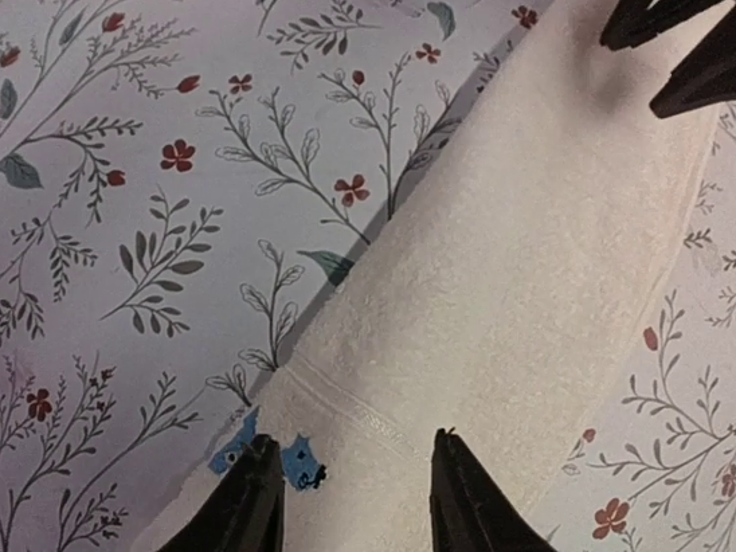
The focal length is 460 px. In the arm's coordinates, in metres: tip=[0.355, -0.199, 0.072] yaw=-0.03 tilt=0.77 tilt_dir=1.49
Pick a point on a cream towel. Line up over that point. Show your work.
Cream towel: pixel (486, 320)
Spot straight below the gripper: (350, 422)
Gap right in the picture ≈ 0.054 m
Gap up in the picture ≈ 0.038 m
Picture right, in the arm's axes = (cos(yaw), sin(yaw)) = (cos(-0.03), sin(-0.03)) = (1.000, -0.030)
Picture up, in the arm's axes = (-sin(yaw), cos(yaw)) = (0.030, 1.000)
Move = gap right × picture right + gap up × picture up = 0.054 × (1.000, -0.030) + 0.038 × (0.030, 1.000) = (0.055, 0.036) m
New position = tip + move = (0.355, -0.199) + (0.055, 0.036) = (0.410, -0.163) m
Length of the move = √(0.055² + 0.036²) = 0.066 m
Lined up before moving (within 0.02 m)? 0.066 ≥ 0.02, so no
